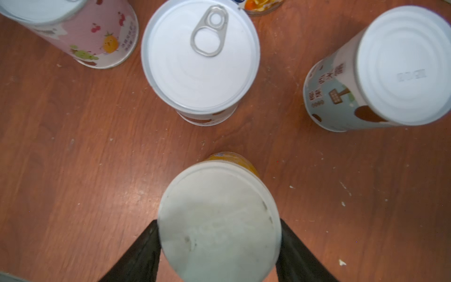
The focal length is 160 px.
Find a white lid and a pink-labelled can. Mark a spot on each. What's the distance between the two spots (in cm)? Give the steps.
White lid: at (219, 228), depth ≈ 7.9 cm
Pink-labelled can: at (91, 28), depth ≈ 11.7 cm
Difference across the image ≈ 15.1 cm
Depth difference = 11.7 - 7.9 = 3.8 cm
Total distance = √(difference across the image² + depth difference²) = √(15.1² + 3.8²) = 15.6 cm
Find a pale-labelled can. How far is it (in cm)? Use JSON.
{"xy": [381, 83], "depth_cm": 10.5}
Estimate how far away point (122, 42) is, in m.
0.146
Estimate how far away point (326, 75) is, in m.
0.132
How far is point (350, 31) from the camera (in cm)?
17.0
